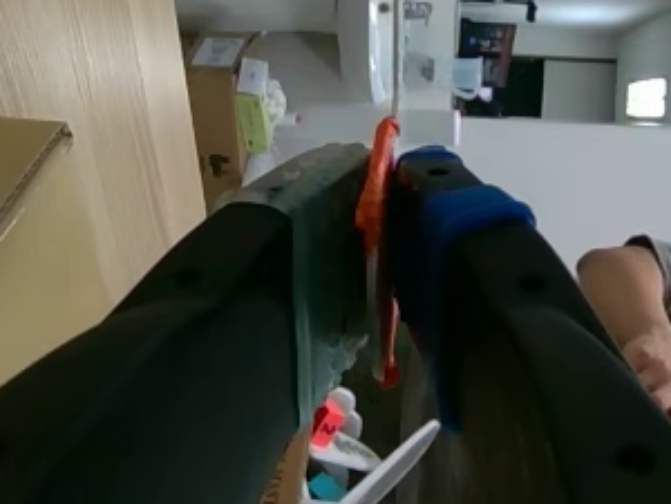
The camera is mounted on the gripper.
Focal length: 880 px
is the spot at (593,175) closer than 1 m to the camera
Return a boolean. false
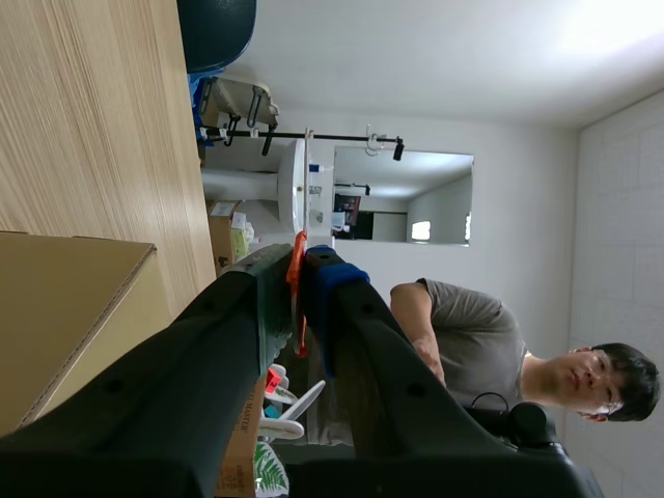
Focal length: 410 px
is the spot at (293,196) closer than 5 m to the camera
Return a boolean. true
